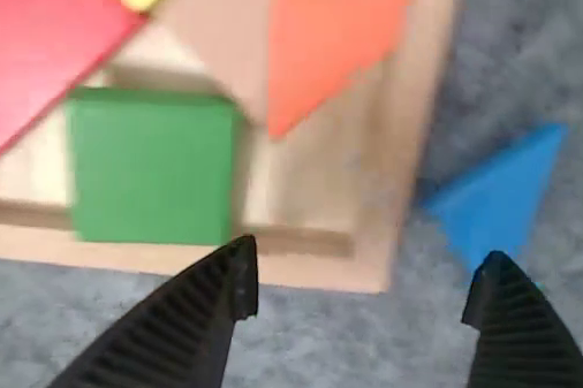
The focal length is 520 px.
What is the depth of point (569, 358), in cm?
8.8
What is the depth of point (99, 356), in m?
0.087
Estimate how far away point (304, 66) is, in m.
0.116
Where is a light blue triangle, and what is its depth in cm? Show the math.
Pixel: (500, 199)
Opposite edges: (489, 158), (531, 224)
Apparent span = √((531 - 489)² + (224 - 158)²) = 78 px
Physical span ≈ 2.0 cm
Distance from the camera = focal length · physical span / apparent span = 520 · 2.0 / 78 = 13.3 cm
